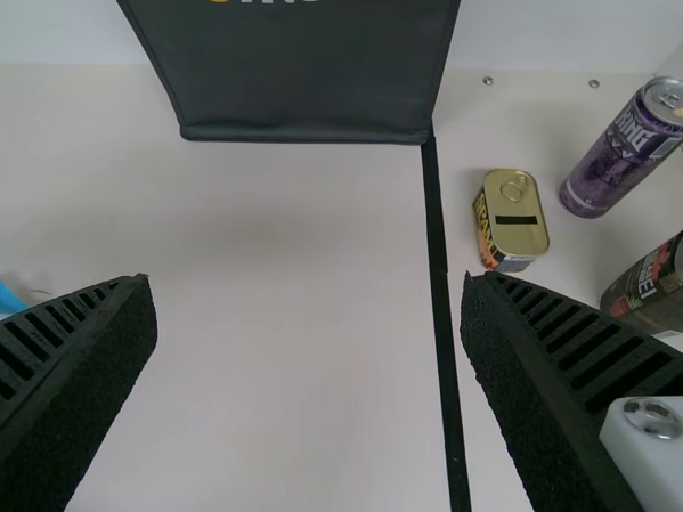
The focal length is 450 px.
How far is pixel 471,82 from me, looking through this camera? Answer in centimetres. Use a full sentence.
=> Looking through the camera, pixel 471,82 is about 58.7 centimetres away.
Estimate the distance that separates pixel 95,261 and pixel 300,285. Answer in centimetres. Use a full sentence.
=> Pixel 300,285 lies at a distance from pixel 95,261 of about 21.9 centimetres.
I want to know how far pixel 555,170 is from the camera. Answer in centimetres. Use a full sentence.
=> Pixel 555,170 sits 53.2 centimetres from the camera.
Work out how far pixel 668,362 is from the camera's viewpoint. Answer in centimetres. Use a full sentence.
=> The depth of pixel 668,362 is 7.6 centimetres.
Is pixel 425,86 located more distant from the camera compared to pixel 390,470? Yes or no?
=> yes
